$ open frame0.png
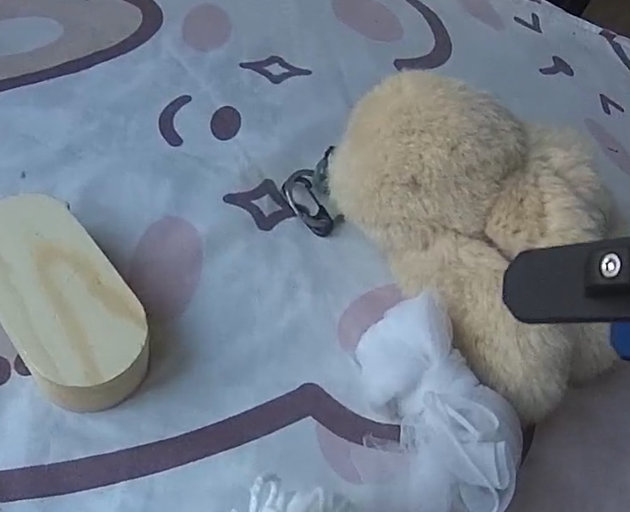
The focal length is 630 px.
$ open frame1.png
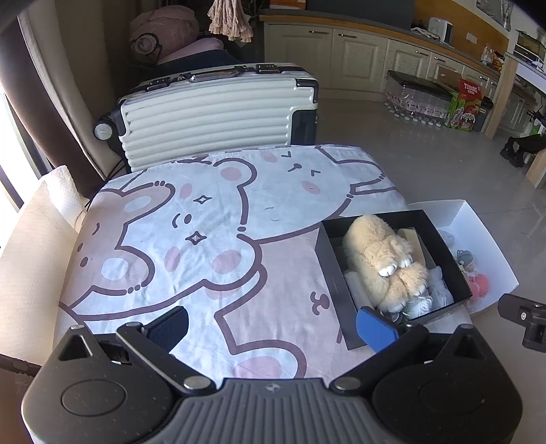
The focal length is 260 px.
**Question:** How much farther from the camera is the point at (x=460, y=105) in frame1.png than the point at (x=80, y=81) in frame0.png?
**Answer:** 0.766 metres

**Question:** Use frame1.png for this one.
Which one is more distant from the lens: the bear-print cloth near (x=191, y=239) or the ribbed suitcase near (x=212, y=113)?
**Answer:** the ribbed suitcase

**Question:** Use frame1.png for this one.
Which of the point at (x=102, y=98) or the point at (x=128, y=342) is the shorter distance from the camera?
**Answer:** the point at (x=128, y=342)

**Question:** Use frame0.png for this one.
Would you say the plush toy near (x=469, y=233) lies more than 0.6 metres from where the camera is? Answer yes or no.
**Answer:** no

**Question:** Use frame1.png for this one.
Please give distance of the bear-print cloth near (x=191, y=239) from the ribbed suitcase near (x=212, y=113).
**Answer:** approx. 0.296 metres

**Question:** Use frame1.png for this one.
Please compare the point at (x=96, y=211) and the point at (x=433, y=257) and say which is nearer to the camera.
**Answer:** the point at (x=433, y=257)

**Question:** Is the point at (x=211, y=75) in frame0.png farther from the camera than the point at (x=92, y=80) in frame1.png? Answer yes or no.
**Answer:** no

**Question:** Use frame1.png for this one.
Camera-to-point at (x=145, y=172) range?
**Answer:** approx. 0.553 metres

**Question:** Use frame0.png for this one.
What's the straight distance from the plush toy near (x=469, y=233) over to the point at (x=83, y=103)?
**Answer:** approx. 0.193 metres

